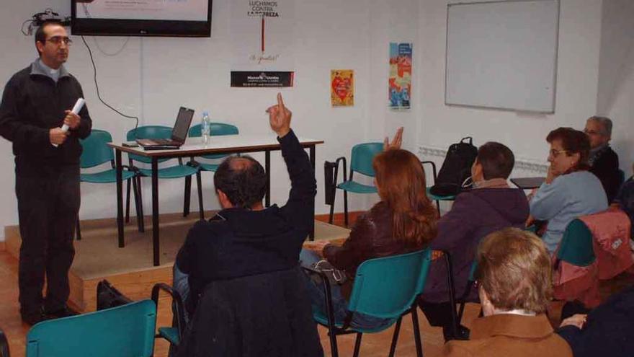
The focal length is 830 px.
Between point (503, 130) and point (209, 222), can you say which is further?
point (503, 130)

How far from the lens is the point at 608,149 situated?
5.78 meters

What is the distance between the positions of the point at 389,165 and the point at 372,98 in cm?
418

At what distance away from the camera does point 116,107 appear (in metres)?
6.61

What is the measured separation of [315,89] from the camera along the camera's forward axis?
7.45m

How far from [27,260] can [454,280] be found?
232 centimetres

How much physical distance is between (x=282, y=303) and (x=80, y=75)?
4.21 metres

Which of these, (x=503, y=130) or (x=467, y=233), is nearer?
(x=467, y=233)

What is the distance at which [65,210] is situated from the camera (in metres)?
4.54

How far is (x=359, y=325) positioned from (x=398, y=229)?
0.46 meters

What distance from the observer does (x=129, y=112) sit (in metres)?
6.67

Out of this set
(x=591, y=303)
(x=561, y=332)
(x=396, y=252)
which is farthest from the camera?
(x=591, y=303)

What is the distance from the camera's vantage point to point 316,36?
736 cm

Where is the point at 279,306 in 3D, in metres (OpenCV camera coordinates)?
(-0.13, 0.43, 2.80)

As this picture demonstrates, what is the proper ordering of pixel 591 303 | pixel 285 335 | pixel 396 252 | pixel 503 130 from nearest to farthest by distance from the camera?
pixel 285 335
pixel 396 252
pixel 591 303
pixel 503 130

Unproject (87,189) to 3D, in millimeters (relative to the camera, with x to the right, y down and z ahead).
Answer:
(-1836, 86, 6629)

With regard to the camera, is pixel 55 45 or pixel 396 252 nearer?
pixel 396 252

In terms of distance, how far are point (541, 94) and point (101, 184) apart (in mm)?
3582

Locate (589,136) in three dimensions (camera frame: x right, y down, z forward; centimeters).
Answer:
(191, -29, 579)

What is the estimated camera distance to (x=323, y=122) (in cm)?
754

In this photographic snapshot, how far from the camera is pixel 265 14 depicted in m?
7.09

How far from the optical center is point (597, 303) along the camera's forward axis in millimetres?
4297

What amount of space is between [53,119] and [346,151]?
3672 mm
